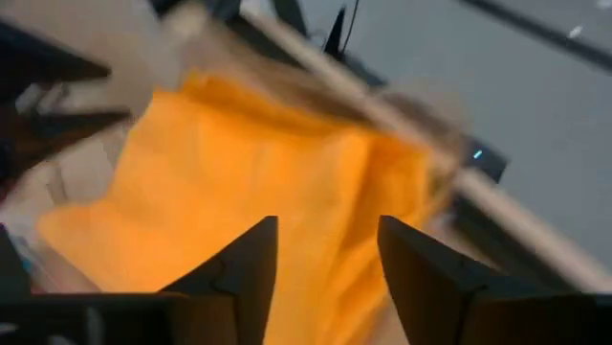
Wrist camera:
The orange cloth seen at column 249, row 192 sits 11.1 cm from the gripper's fingertips.
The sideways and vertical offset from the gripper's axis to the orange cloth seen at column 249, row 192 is 4.9 cm left and 2.9 cm down.
